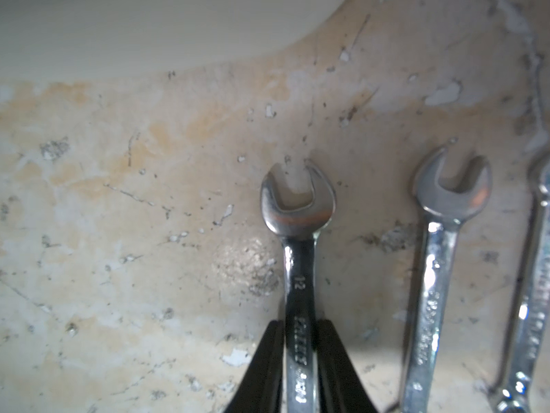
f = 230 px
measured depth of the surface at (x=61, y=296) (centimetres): 11.6
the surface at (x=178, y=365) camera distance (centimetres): 11.4
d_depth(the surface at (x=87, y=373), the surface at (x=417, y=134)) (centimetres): 5.4
